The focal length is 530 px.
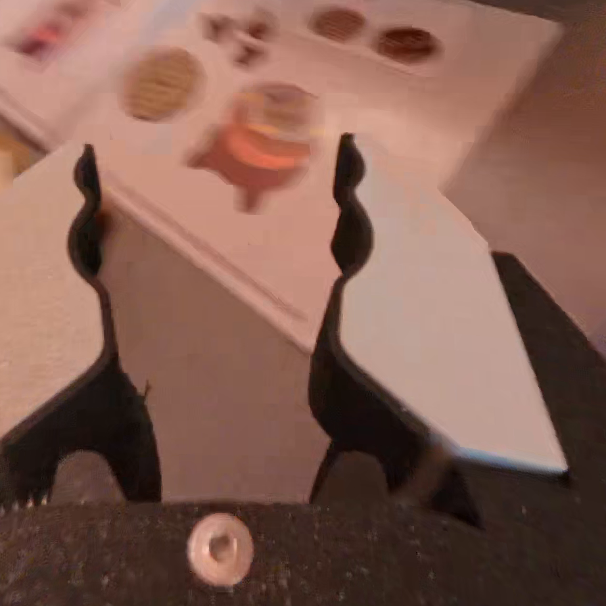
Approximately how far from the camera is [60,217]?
90 mm

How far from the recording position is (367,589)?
0.055 metres

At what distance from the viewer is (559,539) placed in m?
0.065

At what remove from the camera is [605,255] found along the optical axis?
0.200 m

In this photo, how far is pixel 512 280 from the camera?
0.091 meters

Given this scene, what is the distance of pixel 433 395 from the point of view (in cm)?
7.5

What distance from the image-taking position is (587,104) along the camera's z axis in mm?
215

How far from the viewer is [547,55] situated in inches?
8.83

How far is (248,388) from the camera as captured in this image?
214 mm
